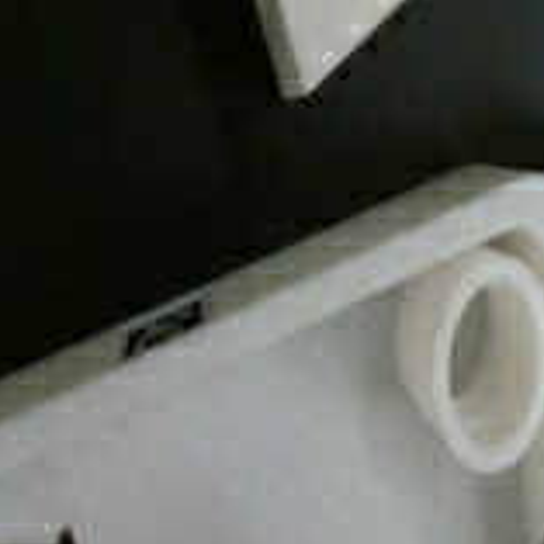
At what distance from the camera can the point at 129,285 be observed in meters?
0.155

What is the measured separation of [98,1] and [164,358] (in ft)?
0.192

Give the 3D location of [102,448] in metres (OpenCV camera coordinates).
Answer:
(-0.049, 0.028, 0.156)

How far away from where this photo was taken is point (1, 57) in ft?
0.477

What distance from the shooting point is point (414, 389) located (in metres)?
0.157

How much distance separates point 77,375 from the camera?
0.135 metres

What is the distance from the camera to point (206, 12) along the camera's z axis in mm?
152

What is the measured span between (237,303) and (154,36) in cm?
4.9

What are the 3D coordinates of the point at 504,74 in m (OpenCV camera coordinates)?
(0.070, -0.034, 0.167)

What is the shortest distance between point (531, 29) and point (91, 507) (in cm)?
15.3

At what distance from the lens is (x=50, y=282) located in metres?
0.152

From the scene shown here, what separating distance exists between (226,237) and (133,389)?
1.58 inches

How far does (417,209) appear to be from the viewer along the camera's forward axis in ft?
0.489

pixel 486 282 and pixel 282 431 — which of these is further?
pixel 282 431

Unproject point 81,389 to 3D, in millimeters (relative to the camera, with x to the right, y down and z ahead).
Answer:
(-45, 16, 129)

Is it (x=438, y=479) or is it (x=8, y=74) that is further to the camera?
(x=438, y=479)

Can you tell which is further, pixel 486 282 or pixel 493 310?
pixel 493 310

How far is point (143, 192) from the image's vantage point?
0.153m

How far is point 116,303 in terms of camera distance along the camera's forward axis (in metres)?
0.155

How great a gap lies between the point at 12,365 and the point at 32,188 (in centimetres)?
2.8

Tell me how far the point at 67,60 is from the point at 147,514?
0.075 meters
